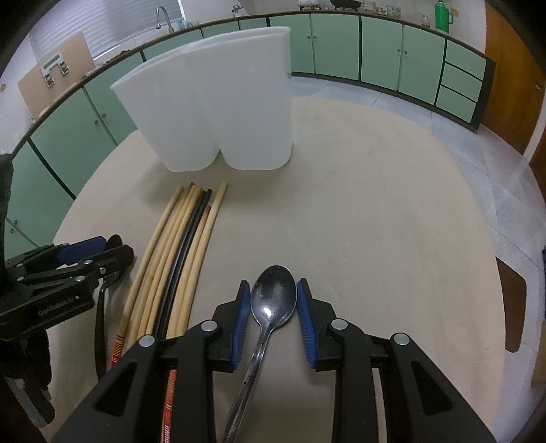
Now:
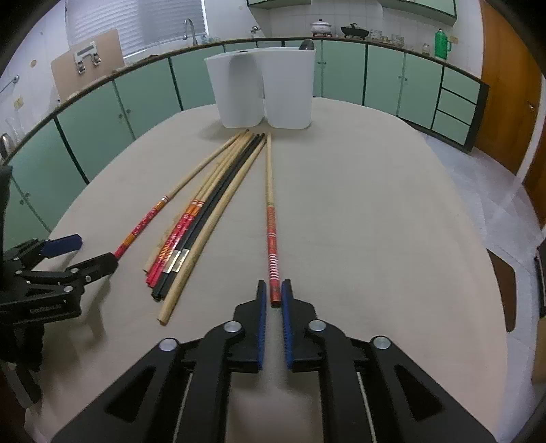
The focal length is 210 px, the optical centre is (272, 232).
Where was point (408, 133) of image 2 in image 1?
[438, 156]
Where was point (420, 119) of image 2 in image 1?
[423, 94]
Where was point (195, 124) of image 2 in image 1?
[143, 158]
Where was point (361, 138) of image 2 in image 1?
[373, 184]
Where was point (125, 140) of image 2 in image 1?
[105, 148]
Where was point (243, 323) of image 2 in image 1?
on the gripper
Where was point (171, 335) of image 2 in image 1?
out of view
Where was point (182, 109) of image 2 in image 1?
hidden
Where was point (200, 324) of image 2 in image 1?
out of view
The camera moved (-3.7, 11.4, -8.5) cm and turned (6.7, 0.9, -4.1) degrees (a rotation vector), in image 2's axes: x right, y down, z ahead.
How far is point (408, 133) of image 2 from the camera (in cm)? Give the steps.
Match in image 1: (438, 156)
Lens distortion: too large to triangulate
Depth ≈ 26.9 cm
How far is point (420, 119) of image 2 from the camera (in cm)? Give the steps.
Match in image 1: (423, 94)
Lens distortion: too large to triangulate
Depth ≈ 138.5 cm
